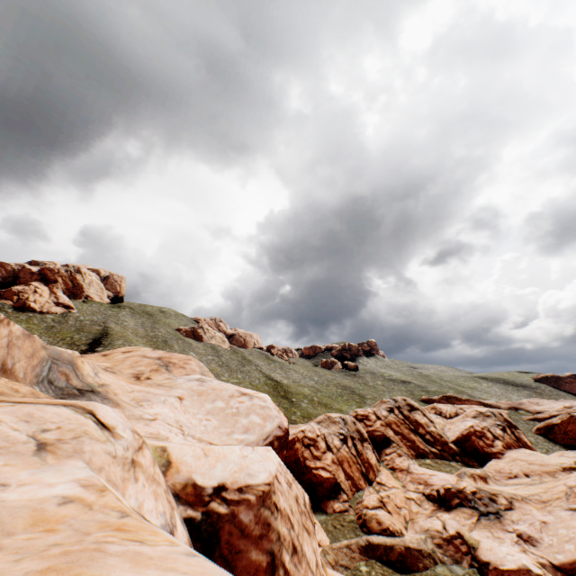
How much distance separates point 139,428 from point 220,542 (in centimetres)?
614

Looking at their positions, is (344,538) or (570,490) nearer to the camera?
(344,538)

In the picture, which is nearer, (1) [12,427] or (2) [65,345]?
(1) [12,427]

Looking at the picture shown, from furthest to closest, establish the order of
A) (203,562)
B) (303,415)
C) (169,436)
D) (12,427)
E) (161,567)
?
(303,415)
(169,436)
(12,427)
(203,562)
(161,567)

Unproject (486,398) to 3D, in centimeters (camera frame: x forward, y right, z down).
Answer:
(7631, 5258, 2921)

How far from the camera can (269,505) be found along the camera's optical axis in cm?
986

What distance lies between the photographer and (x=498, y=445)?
44.8m

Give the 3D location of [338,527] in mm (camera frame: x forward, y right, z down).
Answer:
(28000, 4944, 23319)

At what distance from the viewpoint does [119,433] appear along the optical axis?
782cm

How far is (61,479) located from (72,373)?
11634 millimetres

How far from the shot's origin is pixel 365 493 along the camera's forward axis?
3350 centimetres

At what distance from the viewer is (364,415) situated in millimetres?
49000

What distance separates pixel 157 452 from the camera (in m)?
9.84

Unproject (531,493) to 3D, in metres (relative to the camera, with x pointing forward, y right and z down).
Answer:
(30.95, 26.17, 22.10)

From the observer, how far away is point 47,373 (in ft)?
40.8

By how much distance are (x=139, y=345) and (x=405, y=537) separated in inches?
2419

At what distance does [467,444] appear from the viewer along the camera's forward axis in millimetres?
44969

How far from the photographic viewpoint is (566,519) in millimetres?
25406

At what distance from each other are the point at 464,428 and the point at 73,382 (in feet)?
176

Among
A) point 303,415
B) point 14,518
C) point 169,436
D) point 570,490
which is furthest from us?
point 303,415

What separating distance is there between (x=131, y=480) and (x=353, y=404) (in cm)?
6477

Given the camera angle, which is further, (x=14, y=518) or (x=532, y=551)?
(x=532, y=551)

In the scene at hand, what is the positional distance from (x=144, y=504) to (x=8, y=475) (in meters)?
3.14
